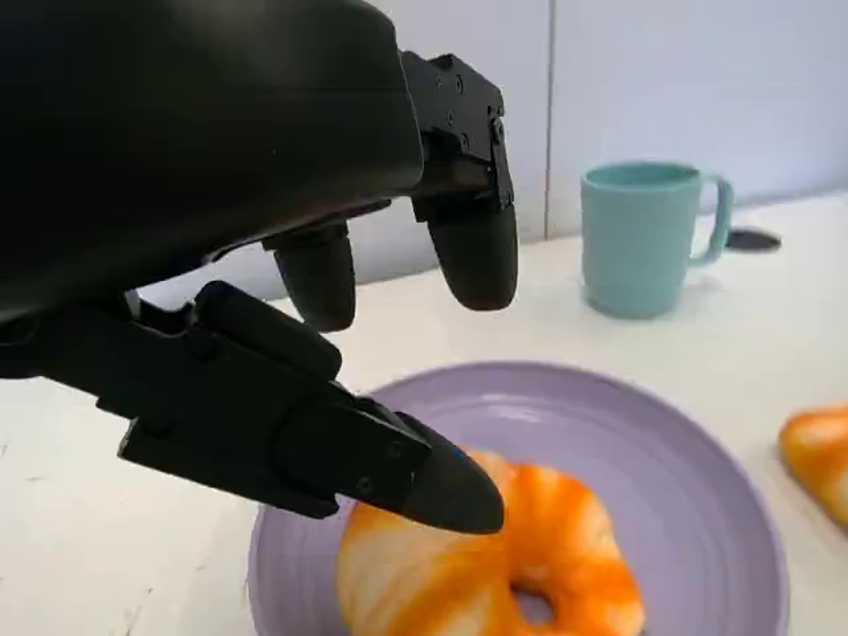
**Which side should I shove the mug from, right or left, so it slides out of the frame across the more distant side edge?**
right

**A puck slides from the mug horizontally toward the right border of the image. Will it go over the image's central vertical line?**
no

**If the camera had to dodge the plate at pixel (698, 542), which way should it dodge, right or left?**
left

**In a list sorted by decreasing x-coordinate, would an object exactly at the image centre come before or after the plate at pixel (698, 542)?**
after

